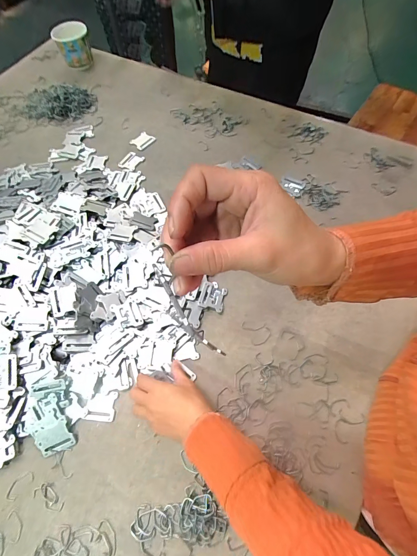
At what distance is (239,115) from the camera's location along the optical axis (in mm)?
763

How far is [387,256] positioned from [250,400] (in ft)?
0.99

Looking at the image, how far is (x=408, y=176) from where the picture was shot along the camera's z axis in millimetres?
657

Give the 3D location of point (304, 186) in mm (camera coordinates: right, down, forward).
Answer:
(202, -192, 647)

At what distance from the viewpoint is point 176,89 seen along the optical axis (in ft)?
2.70

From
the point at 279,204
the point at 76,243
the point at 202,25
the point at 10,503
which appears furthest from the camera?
the point at 202,25

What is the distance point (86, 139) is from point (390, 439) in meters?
0.84

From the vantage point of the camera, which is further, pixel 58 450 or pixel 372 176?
pixel 372 176

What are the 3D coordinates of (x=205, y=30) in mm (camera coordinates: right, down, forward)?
(-9, -622, 796)

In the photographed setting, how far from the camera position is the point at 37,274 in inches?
19.53

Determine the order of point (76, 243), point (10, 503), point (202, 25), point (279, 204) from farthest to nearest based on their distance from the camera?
point (202, 25) → point (76, 243) → point (10, 503) → point (279, 204)

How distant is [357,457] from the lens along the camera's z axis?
0.39 m

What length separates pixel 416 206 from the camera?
62.5 cm

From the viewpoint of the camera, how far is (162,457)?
399mm

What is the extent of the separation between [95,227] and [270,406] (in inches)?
17.47

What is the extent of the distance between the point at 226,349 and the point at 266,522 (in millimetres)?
256

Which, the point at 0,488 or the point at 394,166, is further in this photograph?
the point at 394,166

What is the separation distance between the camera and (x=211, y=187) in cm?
17.9

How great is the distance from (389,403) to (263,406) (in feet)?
0.53

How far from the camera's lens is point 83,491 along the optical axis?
385 millimetres

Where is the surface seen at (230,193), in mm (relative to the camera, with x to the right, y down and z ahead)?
(13, -50, 181)

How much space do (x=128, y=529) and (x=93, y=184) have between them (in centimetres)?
62.5

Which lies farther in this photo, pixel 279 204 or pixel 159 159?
pixel 159 159
